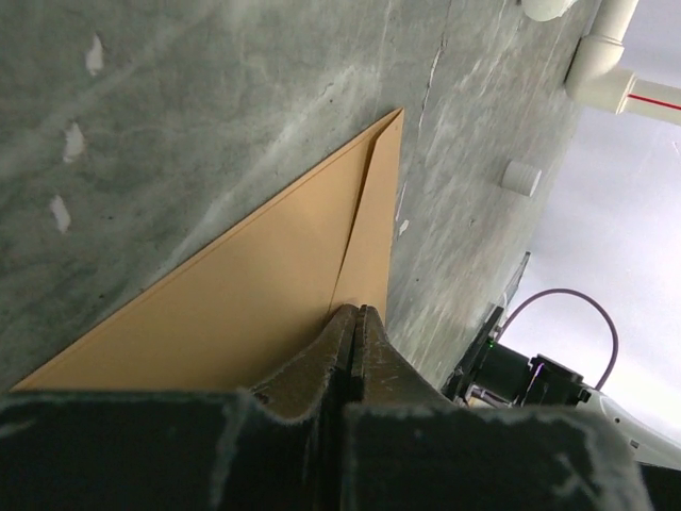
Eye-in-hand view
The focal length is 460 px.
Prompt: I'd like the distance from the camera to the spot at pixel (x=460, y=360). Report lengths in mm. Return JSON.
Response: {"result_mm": 514}

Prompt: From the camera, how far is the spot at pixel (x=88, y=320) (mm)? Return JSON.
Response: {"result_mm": 70}

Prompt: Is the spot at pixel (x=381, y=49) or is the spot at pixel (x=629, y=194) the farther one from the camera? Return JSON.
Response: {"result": "spot at pixel (x=629, y=194)"}

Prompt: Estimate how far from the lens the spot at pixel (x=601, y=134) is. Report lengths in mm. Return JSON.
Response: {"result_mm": 675}

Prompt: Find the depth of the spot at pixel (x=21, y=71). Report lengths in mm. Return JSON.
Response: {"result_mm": 50}

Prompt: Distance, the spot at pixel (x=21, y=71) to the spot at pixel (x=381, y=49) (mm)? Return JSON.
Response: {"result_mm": 77}

